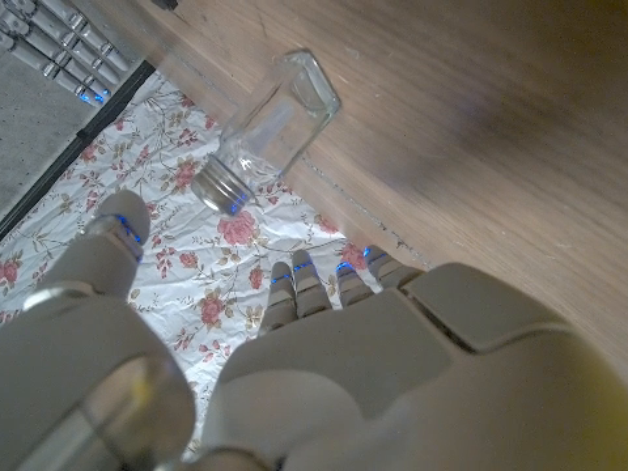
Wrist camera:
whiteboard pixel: No whiteboard in view
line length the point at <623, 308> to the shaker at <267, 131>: 7.7 inches
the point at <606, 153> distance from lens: 3.6 inches
